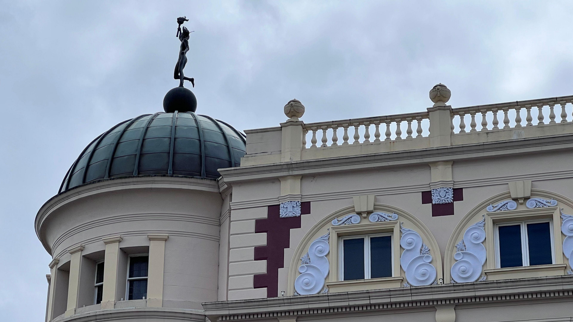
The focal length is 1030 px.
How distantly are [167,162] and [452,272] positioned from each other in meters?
8.88

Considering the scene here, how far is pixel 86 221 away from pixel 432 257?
32.7ft

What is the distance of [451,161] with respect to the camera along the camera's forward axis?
997 inches

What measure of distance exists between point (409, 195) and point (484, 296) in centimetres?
332

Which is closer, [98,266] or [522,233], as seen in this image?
[522,233]

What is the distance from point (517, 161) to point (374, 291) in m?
4.75

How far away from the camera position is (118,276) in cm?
2755

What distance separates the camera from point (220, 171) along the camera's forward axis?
2681cm

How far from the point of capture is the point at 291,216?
26047mm

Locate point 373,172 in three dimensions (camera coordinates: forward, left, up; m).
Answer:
(25.94, -2.18, -0.28)

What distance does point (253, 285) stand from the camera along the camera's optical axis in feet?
83.7

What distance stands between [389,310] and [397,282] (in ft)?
2.41

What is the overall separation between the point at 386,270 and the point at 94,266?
874 cm

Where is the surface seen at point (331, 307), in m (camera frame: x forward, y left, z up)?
(24.52, -1.07, -3.48)

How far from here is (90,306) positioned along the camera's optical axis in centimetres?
2778

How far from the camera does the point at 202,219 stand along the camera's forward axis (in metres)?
28.2

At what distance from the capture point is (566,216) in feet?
78.9

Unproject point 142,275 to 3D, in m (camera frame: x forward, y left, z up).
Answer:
(28.02, 3.90, -3.10)

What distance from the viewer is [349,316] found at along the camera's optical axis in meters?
24.5
